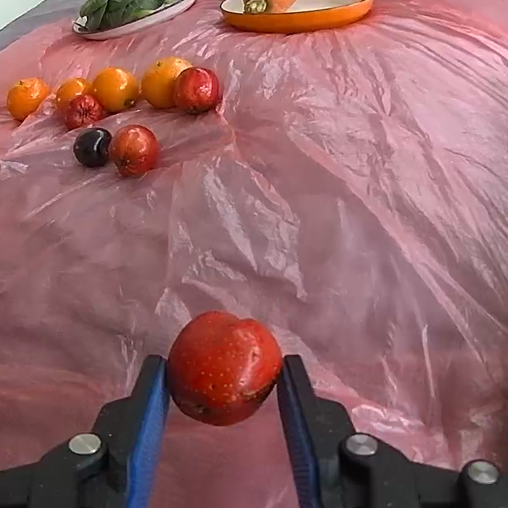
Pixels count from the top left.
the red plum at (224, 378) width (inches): 1.2
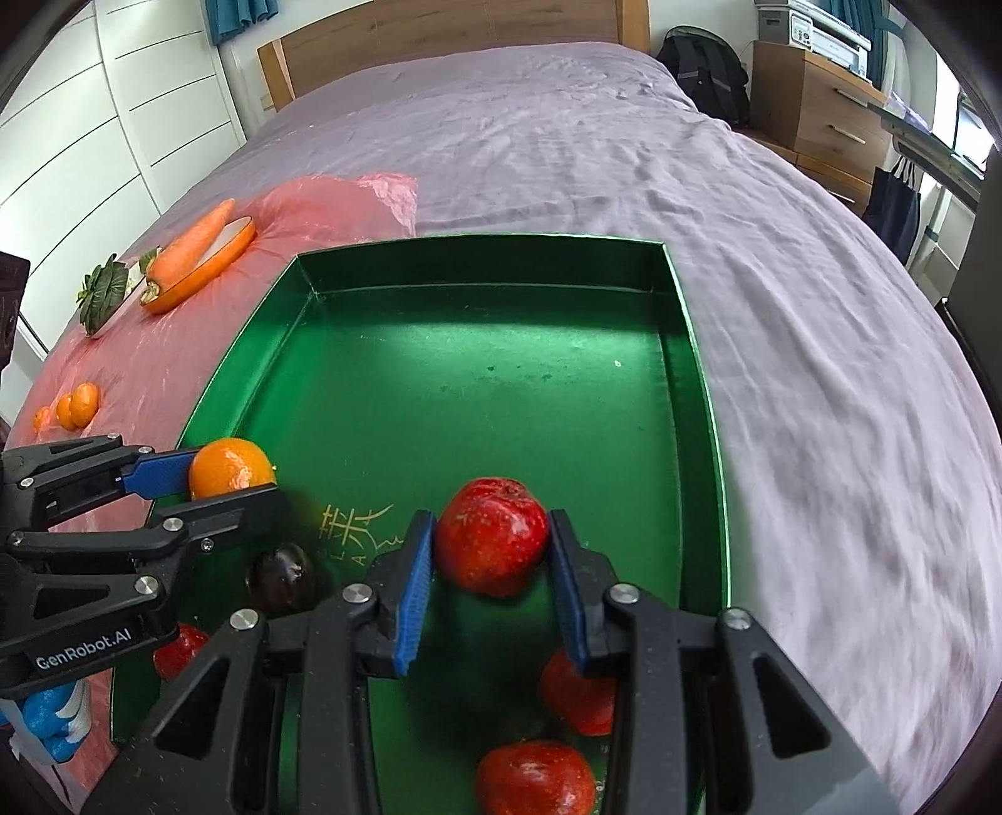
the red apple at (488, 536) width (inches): 1.3
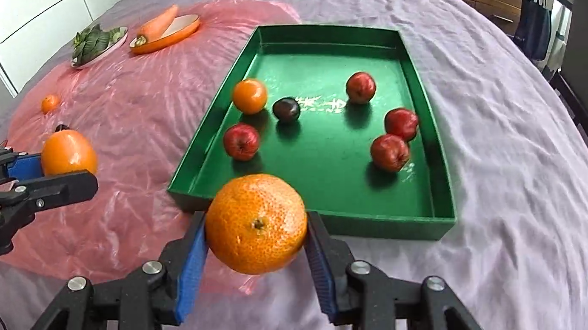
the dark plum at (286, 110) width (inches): 1.0
